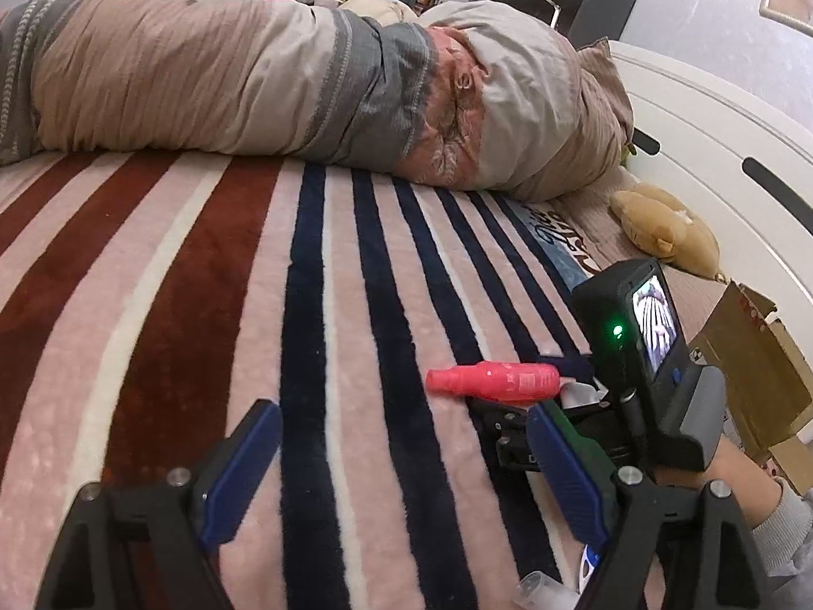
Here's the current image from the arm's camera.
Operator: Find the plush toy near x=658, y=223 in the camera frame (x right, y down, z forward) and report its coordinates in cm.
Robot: (42.5, -13.8, 47.4)
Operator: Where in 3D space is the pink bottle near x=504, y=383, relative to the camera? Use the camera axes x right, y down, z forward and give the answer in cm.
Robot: (7.4, 5.8, 25.7)
